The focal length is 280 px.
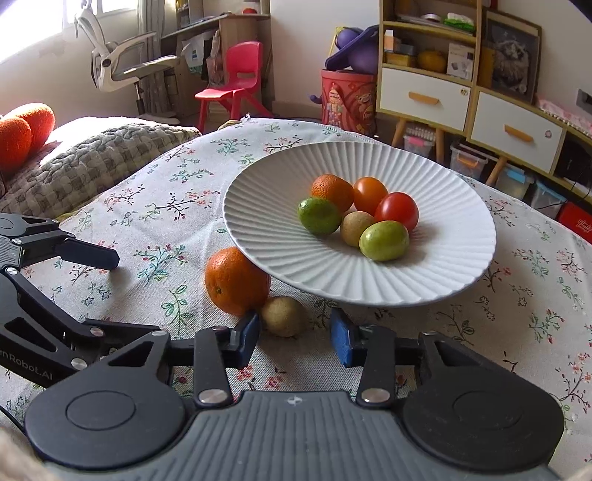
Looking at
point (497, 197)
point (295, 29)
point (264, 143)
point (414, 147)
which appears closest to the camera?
point (497, 197)

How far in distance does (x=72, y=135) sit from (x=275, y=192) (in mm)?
478

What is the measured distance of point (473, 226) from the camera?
175mm

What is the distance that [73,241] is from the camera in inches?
6.30

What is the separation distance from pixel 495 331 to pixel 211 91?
1482mm

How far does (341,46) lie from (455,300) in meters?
1.194

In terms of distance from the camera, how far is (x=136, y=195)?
0.932 ft

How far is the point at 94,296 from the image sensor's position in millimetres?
178

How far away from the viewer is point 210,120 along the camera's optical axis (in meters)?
1.496

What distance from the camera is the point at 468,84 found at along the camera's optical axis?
0.702 m

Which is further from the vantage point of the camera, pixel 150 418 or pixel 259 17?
pixel 259 17

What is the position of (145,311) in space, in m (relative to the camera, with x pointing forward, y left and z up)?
(0.170, 0.104, -0.042)

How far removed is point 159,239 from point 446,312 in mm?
235

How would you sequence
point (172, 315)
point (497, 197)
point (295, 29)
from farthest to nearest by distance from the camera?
point (295, 29) > point (497, 197) > point (172, 315)

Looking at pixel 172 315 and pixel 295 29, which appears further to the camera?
pixel 295 29

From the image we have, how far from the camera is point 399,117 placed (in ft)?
3.202

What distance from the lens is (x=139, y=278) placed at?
193mm

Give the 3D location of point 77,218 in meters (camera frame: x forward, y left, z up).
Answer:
(0.257, 0.263, 0.040)

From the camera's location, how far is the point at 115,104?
1.399 meters

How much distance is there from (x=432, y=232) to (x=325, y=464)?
197 mm

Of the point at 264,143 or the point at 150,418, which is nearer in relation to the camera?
the point at 150,418

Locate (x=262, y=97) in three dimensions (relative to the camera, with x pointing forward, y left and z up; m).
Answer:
(1.583, 0.202, 1.003)

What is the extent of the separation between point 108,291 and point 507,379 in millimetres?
244
